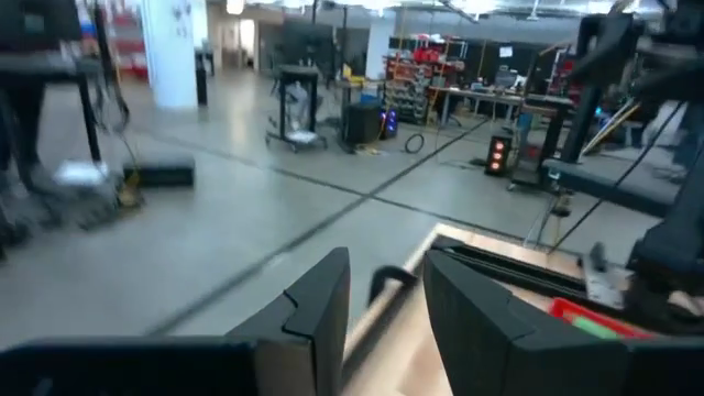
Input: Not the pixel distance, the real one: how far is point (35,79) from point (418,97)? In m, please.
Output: about 3.891 metres
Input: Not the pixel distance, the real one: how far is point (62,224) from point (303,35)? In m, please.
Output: about 3.018 metres
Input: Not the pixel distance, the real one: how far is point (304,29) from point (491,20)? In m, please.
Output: about 2.383 metres
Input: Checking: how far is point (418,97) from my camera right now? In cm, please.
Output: about 477.8 centimetres
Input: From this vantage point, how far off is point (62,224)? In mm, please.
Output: about 2450 millimetres
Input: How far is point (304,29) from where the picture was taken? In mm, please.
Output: about 4106 millimetres
